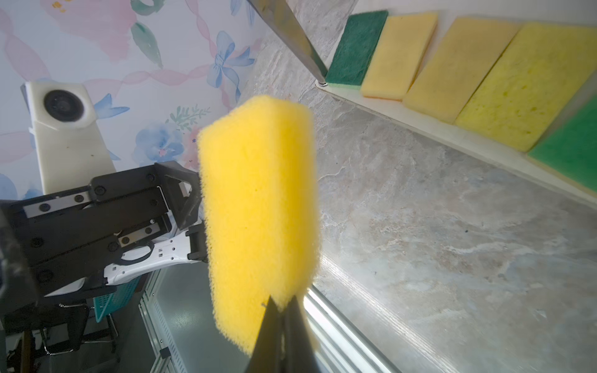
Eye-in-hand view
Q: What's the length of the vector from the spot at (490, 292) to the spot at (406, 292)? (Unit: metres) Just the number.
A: 0.102
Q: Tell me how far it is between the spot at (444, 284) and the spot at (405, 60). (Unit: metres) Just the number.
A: 0.317
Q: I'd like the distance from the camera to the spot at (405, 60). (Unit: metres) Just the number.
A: 0.306
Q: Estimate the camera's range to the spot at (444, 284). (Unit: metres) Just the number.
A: 0.313
